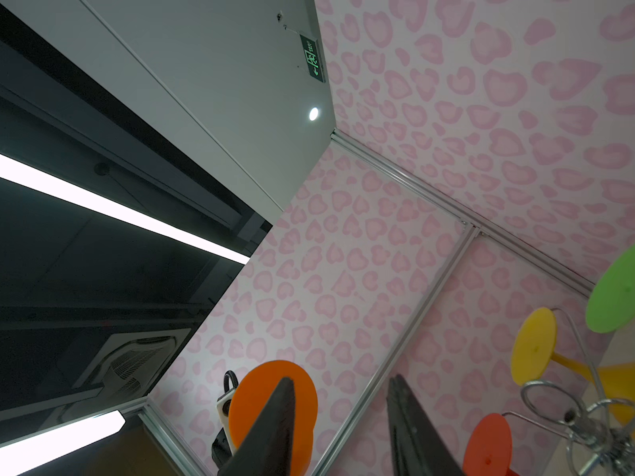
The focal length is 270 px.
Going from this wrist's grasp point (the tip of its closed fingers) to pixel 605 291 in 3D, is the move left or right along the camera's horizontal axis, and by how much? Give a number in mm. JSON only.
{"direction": "right", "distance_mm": 231}

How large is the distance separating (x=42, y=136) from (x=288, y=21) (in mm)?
1749

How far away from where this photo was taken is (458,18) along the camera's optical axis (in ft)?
1.333

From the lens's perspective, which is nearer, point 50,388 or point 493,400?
point 493,400

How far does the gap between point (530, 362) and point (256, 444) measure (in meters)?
0.289

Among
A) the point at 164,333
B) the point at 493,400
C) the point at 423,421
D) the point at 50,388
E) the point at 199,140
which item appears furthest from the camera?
the point at 164,333

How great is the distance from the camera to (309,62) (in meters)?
2.044

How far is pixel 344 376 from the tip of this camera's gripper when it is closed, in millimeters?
769

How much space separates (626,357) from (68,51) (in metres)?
2.066

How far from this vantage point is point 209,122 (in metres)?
1.845

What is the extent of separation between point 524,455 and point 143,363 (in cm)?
308.2

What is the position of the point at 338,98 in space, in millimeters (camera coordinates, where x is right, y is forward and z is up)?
(66, 806, 395)

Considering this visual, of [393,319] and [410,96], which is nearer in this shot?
[410,96]

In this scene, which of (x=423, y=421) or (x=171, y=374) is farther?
(x=171, y=374)

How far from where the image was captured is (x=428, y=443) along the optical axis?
62 mm

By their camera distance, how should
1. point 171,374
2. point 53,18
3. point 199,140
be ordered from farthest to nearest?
point 199,140
point 53,18
point 171,374

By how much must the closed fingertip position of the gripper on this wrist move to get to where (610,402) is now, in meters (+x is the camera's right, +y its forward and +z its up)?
(0.192, 0.070, -0.053)

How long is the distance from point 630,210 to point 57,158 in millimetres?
2837

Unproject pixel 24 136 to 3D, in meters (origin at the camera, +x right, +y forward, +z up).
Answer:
(-1.791, 1.789, 0.584)

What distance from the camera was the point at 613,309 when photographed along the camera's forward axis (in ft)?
0.595

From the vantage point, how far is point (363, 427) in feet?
2.419

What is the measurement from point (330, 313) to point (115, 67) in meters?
1.465

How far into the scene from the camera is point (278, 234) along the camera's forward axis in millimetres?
946

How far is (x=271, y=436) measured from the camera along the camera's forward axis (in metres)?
0.068

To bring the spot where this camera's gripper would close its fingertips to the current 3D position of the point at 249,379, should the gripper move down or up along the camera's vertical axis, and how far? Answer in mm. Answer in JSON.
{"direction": "down", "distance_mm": 71}

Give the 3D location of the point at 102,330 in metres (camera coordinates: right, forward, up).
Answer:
(-1.710, 2.278, -0.698)

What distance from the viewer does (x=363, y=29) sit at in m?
0.553
